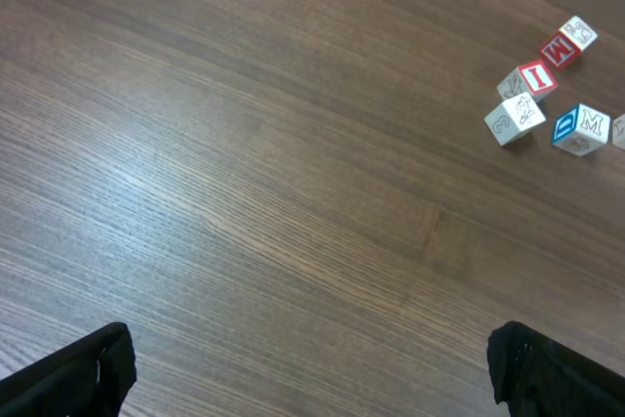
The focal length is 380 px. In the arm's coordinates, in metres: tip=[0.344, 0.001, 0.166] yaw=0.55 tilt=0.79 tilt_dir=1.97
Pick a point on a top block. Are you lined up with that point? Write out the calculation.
Top block: at (575, 36)
Where the gripper would land, going straight down: (276, 336)
Offset right in the picture ≈ 0.270 m
Offset up in the picture ≈ 0.272 m
Picture right, in the arm's axes = (cos(yaw), sin(yaw)) = (cos(0.55), sin(0.55)) = (0.853, 0.523)
Picture up, in the arm's axes = (-sin(yaw), cos(yaw)) = (-0.523, 0.853)
Move = offset right × picture right + offset up × picture up = 0.270 × (0.853, 0.523) + 0.272 × (-0.523, 0.853) = (0.088, 0.373) m
New position = tip + move = (0.344, 0.001) + (0.088, 0.373) = (0.432, 0.374) m
Length of the move = √(0.088² + 0.373²) = 0.383 m
Lined up (within 0.02 m)? 0.383 ≥ 0.02, so no
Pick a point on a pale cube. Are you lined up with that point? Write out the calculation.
Pale cube: at (516, 116)
Where the gripper would land, going straight down: (276, 336)
Offset right in the picture ≈ 0.193 m
Offset up in the picture ≈ 0.177 m
Picture right, in the arm's axes = (cos(yaw), sin(yaw)) = (cos(0.55), sin(0.55)) = (0.853, 0.523)
Picture up, in the arm's axes = (-sin(yaw), cos(yaw)) = (-0.523, 0.853)
Move = offset right × picture right + offset up × picture up = 0.193 × (0.853, 0.523) + 0.177 × (-0.523, 0.853) = (0.072, 0.252) m
New position = tip + move = (0.344, 0.001) + (0.072, 0.252) = (0.416, 0.253) m
Length of the move = √(0.072² + 0.252²) = 0.262 m
Lined up (within 0.02 m)? 0.262 ≥ 0.02, so no
